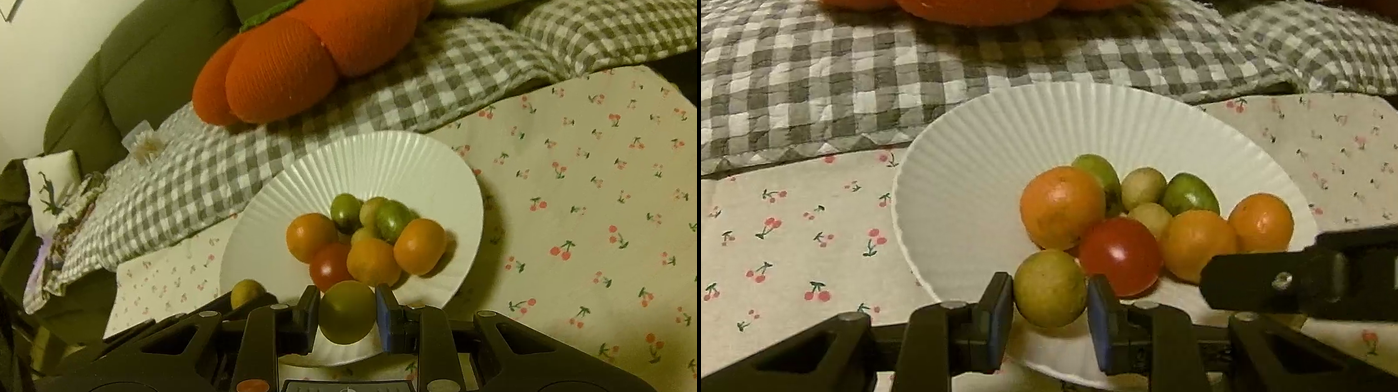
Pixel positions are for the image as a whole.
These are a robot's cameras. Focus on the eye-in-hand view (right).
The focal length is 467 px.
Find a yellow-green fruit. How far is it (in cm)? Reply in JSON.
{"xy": [1049, 288], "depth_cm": 13.8}
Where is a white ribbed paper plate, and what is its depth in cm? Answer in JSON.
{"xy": [995, 156], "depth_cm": 25.0}
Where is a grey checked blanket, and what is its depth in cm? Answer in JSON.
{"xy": [745, 80], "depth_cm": 26.4}
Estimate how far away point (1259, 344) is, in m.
0.08
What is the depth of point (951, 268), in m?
0.18
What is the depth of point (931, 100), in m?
0.29
